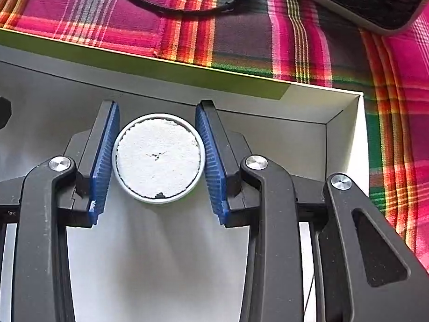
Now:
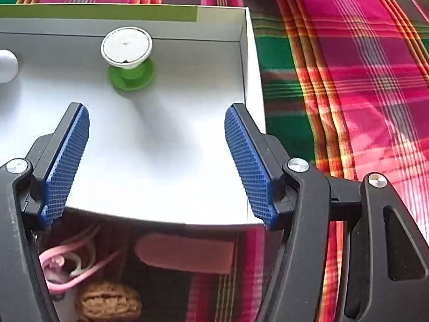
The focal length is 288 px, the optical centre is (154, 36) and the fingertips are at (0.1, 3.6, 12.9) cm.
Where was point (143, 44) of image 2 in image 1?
[189, 158]
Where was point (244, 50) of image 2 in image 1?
[337, 145]
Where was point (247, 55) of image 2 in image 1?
[344, 157]
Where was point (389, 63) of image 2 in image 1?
out of view
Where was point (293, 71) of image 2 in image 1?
[380, 171]
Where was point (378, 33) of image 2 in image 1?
out of view
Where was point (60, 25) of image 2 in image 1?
[54, 65]
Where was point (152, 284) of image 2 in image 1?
out of view
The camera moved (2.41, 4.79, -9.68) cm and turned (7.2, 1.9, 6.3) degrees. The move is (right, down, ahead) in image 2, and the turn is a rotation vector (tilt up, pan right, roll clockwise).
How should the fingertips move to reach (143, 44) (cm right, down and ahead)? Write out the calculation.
In image 1: (189, 158)
Lens distortion: significant, but it mostly cancels in the depth
Without the rotation = (189, 158) rotated by (-7.2, -1.9, -6.3) degrees = (197, 198)
Disparity in y = 198 − 44 = 154 px
Pixels from centre = 198 − 36 = 162 px
Depth = (focal length × move down − pixels from centre × move ahead) / disparity = (288 × 4.79 − 162 × (-9.68)) / 154 = (1379.52 − (-1568.16)) / 154 = 2947.68 / 154 = 19.1 cm
Right of the camera = (x − centre x) × depth / focal length = (143 − 154) × 19.1 / 288 = -0.7 cm
Down from the camera = (y − centre y) × depth / focal length = (44 − 36) × 19.1 / 288 = 0.5 cm
From the fingertips = (right, down, depth) − fingertips = (-0.7, 0.5, 19.1) − (0.1, 3.6, 12.9) = (-0.8, -3.1, 6.2) cm
Between the fingers? no
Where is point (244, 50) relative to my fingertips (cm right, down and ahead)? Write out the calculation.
In image 1: (337, 145)
Lens distortion: too large to triangulate
Estimated depth ≈ 19.7 cm
Right of the camera ≈ 6.4 cm
Down from the camera ≈ 1.0 cm
From the fingertips = (right, down, depth) − fingertips = (6.4, 1.0, 19.7) − (0.1, 3.6, 12.9) = (6.3, -2.6, 6.8) cm
Between the fingers? no
